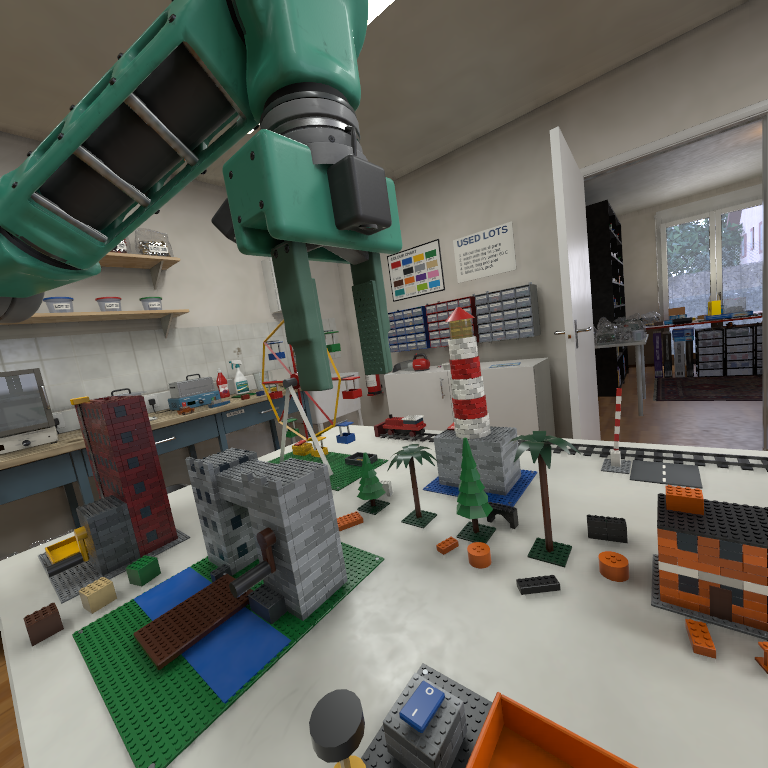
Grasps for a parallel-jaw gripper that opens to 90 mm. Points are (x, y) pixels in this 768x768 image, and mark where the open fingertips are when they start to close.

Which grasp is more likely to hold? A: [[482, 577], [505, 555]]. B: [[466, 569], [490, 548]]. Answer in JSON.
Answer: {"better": "B", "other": "slips"}

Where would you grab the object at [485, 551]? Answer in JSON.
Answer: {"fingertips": [[460, 559], [498, 558]]}

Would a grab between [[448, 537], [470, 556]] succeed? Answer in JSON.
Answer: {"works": false, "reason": "blocked"}

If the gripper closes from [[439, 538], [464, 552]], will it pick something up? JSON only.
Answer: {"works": true}

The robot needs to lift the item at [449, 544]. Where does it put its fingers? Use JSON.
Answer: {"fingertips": [[429, 558], [464, 537]]}

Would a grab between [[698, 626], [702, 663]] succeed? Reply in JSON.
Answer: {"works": false, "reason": "blocked"}

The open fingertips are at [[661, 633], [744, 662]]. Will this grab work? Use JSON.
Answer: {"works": true}

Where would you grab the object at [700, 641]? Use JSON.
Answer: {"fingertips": [[670, 635], [733, 653]]}

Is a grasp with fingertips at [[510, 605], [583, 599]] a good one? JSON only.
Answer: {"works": false, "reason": "misses"}

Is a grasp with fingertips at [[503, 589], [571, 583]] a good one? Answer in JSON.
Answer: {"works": true}

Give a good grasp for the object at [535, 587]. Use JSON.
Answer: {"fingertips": [[532, 574], [545, 601]]}

